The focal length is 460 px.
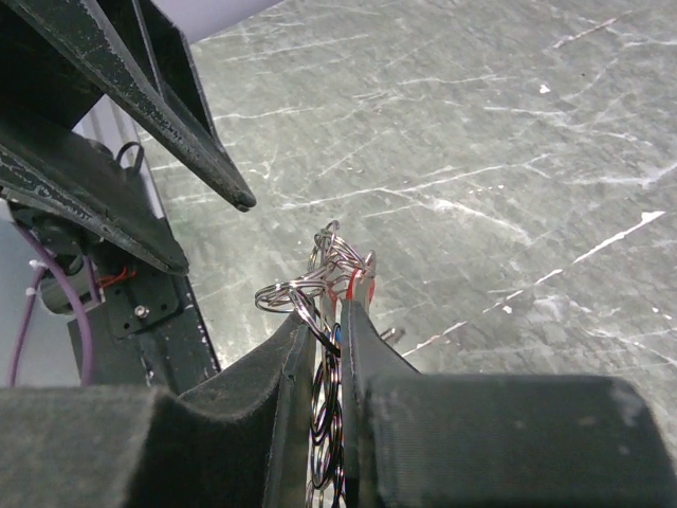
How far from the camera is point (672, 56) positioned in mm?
487

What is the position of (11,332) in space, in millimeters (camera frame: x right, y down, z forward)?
(-337, 81, 476)

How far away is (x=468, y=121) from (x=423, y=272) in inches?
7.26

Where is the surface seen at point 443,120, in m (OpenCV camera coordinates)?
(0.116, -0.147, 0.502)

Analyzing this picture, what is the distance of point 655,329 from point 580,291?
65mm

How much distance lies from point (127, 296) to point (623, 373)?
0.458 m

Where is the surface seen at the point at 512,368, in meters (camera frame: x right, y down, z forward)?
(0.147, 0.097, 0.383)

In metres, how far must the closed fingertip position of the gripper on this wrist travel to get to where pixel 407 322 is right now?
0.277

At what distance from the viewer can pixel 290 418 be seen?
89 mm

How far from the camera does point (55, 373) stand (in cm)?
44.9

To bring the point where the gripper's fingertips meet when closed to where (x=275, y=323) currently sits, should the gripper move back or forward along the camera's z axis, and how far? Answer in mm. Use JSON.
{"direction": "forward", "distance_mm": 287}

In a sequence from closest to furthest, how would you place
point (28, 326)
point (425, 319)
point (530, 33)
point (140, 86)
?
point (140, 86) < point (425, 319) < point (28, 326) < point (530, 33)

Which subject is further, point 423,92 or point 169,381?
point 423,92

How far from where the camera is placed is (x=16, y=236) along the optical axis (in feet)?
1.732

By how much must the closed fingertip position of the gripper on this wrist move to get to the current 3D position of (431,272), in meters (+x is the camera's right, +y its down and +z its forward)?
(0.090, -0.001, 0.282)

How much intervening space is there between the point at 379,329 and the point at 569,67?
366 millimetres

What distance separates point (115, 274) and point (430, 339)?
0.317m

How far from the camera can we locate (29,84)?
0.147 meters

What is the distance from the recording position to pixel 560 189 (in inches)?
17.46

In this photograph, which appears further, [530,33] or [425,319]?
[530,33]

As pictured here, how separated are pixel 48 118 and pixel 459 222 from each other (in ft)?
1.191

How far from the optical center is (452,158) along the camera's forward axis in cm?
47.9

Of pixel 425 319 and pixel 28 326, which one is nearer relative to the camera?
pixel 425 319

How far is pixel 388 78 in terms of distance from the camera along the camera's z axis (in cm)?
54.0

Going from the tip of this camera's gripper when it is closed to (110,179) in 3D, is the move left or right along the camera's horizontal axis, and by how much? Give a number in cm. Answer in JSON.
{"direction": "left", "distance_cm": 7.3}

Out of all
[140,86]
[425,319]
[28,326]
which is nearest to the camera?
[140,86]

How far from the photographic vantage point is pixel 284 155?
518mm
